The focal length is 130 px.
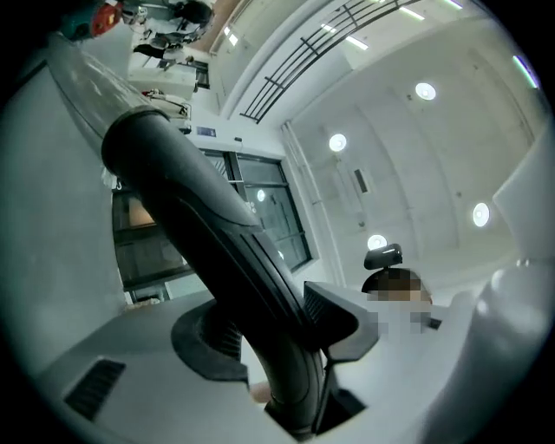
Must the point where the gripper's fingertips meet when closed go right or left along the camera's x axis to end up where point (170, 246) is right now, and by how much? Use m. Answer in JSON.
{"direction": "left", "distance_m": 1.899}

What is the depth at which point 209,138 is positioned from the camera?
2614 mm

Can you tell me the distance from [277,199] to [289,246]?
1510mm

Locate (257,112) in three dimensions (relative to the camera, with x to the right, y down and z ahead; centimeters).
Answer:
(-58.9, -334.5, 340.0)

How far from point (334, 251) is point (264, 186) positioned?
10.044ft

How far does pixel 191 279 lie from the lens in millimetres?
2056

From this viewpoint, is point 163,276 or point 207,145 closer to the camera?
point 163,276

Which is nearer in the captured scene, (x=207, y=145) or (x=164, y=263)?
(x=164, y=263)

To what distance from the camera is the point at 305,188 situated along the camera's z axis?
434.8cm

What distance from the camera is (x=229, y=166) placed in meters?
3.193

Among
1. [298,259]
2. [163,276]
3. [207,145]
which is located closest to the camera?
[163,276]

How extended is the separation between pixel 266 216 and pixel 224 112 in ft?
10.402

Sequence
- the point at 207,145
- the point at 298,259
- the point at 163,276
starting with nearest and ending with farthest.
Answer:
1. the point at 163,276
2. the point at 207,145
3. the point at 298,259

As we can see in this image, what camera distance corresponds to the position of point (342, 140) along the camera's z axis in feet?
10.645

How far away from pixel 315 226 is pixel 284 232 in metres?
1.129

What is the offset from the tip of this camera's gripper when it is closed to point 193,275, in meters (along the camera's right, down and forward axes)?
(-1.531, 0.979, 1.991)

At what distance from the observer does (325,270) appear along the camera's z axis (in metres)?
4.150

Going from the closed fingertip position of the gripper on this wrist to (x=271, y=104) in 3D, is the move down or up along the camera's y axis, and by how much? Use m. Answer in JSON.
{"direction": "up", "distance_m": 3.512}

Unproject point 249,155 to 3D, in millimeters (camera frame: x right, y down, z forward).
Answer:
(-805, -1930, 3686)

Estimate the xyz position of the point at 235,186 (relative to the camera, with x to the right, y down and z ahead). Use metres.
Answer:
(-1.000, -0.831, 3.105)

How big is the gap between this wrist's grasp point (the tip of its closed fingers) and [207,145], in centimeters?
357.3

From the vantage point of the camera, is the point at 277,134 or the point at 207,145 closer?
the point at 207,145

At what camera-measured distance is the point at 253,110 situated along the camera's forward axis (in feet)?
10.803

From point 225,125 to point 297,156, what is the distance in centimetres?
253.1

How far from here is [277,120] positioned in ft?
13.323

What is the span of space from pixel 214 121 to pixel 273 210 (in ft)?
9.742

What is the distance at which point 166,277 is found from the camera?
69.24 inches
